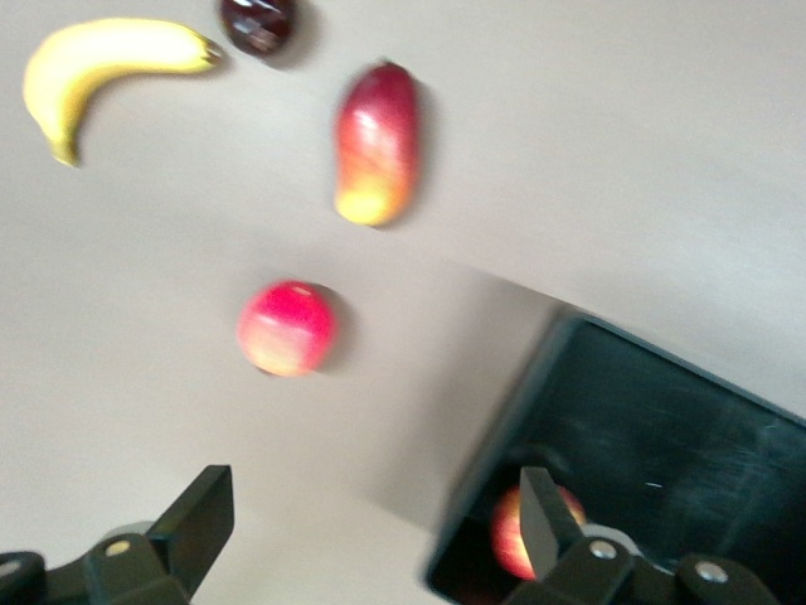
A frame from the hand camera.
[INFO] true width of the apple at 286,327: 7.7 centimetres
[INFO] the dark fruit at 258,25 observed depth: 36.6 centimetres
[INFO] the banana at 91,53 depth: 40.5 centimetres
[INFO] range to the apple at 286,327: 38.3 centimetres
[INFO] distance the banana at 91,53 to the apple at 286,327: 28.5 centimetres
